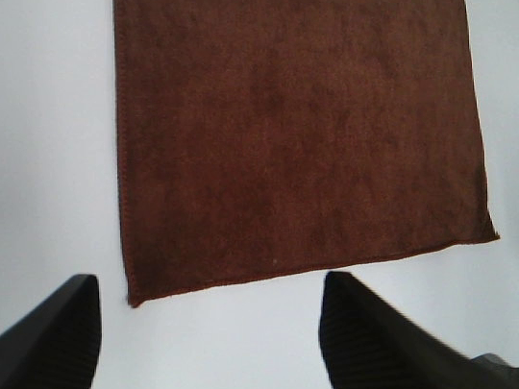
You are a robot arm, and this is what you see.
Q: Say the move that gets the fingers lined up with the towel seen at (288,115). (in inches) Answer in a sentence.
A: Lining the jaws up with the towel seen at (288,115) requires a translation of 2.1 inches to the right and 0.2 inches up.
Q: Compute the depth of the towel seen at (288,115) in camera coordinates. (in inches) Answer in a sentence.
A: The camera sees the towel seen at (288,115) at a depth of 11.8 inches.
